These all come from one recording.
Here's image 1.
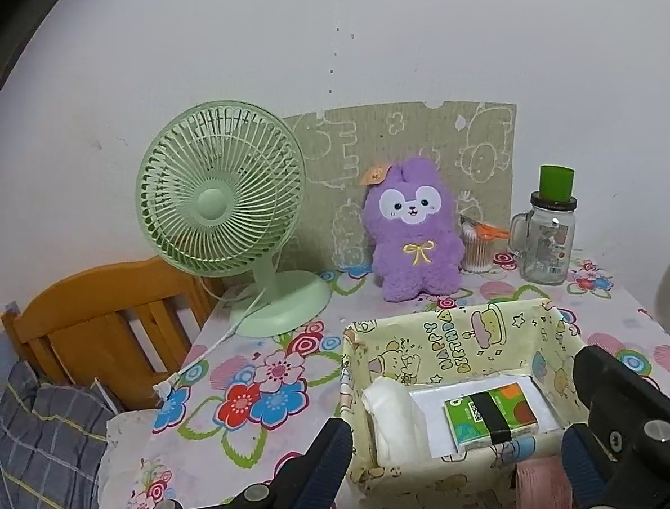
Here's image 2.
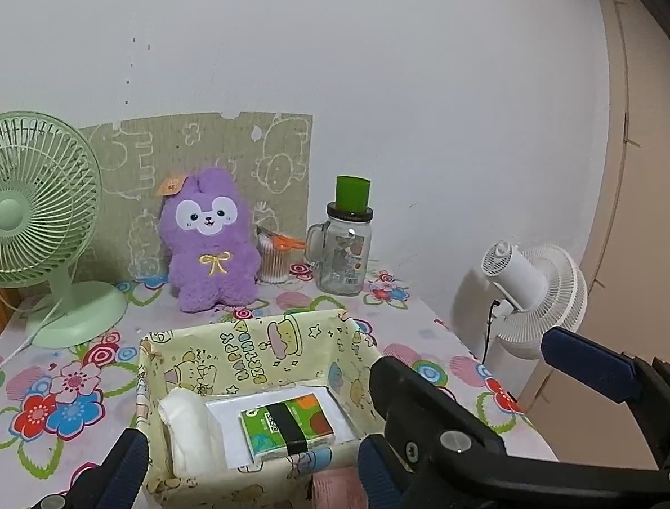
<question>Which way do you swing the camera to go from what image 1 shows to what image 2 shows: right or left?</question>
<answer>Right</answer>
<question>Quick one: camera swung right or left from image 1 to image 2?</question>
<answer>Right</answer>
